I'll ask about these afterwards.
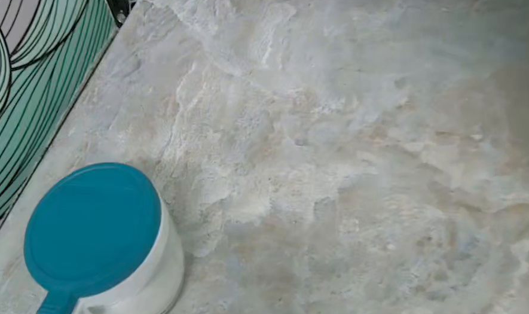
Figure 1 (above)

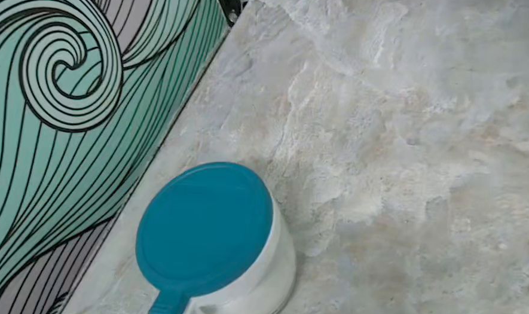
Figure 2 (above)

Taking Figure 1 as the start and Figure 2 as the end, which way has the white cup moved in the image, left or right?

right

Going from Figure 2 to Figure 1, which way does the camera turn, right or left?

right

